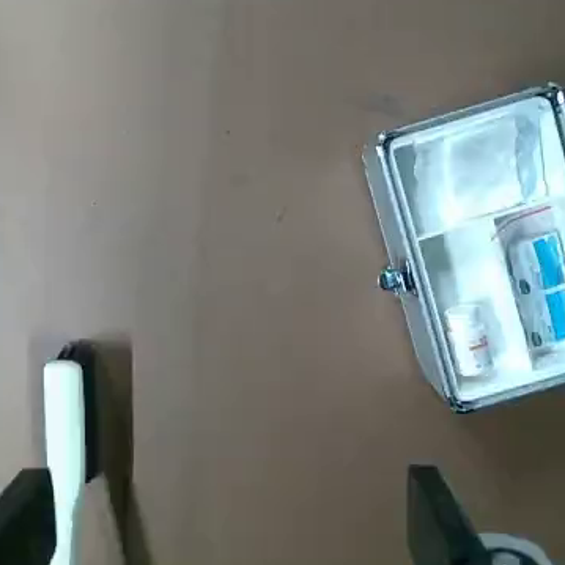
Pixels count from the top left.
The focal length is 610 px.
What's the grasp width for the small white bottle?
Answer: 3.3 cm.
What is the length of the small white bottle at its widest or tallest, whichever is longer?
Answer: 6.2 cm.
